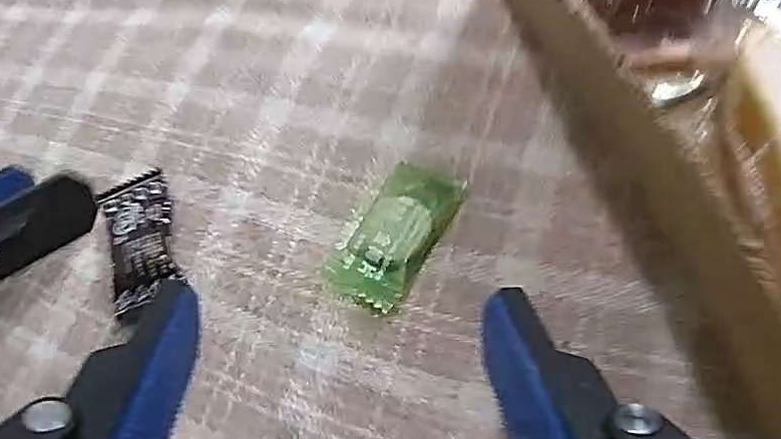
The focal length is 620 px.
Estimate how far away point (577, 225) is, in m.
0.17
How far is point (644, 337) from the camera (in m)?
0.14
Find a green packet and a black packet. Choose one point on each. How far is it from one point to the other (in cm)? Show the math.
Green packet: at (395, 233), depth ≈ 17.9 cm
Black packet: at (140, 238), depth ≈ 20.1 cm
Gap in the image plane ≈ 8.4 cm
Depth gap = 20.1 − 17.9 = 2.2 cm
Distance = √(gap in the image plane² + depth gap²) = √(8.4² + 2.2²) = 8.7 cm
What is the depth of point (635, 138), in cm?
13.8
